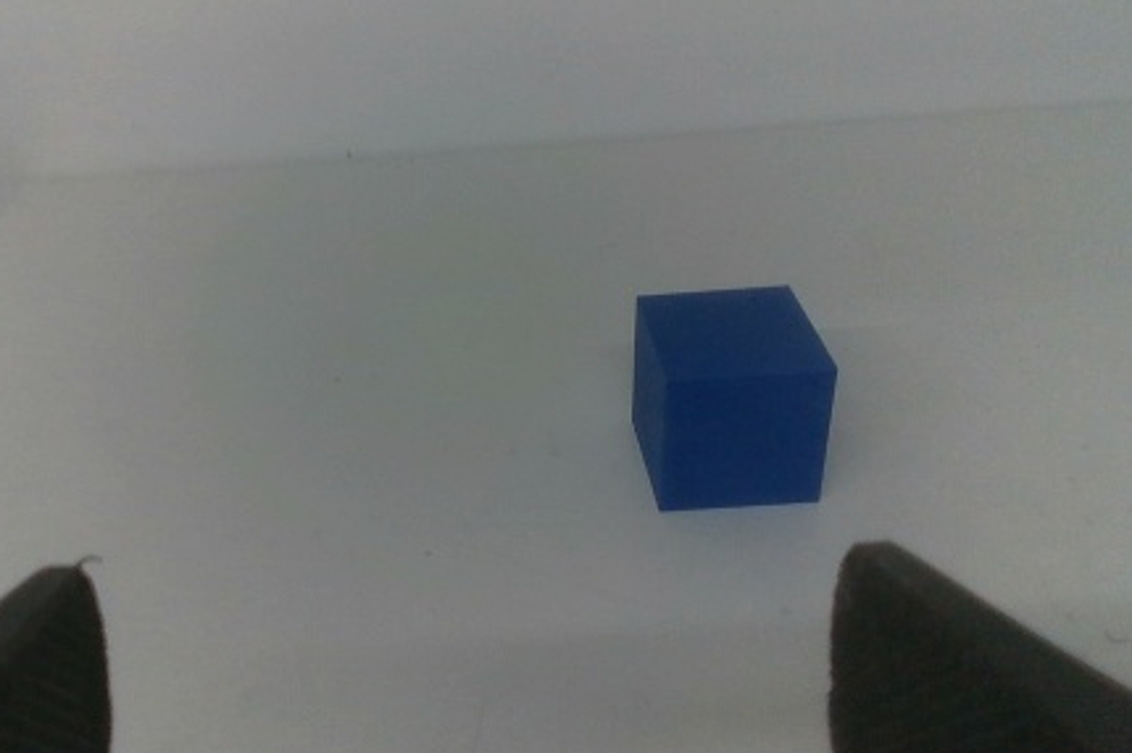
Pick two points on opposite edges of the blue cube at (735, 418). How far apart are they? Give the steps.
Real span ≈ 6.9 cm
Edges: (728, 289), (741, 505)
Span in the image = √((741 − 728)² + (505 − 289)²) = 216 px
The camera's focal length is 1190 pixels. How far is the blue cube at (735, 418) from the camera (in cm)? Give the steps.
Distance = focal length × real span ÷ span in the image = 1190 × 6.9 ÷ 216 = 38.0 cm
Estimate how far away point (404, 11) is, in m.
0.581
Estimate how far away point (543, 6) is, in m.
0.582
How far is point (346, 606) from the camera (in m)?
0.345
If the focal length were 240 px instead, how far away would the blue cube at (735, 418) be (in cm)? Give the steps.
Distance = focal length × real span ÷ span in the image = 240 × 6.9 ÷ 216 = 7.7 cm
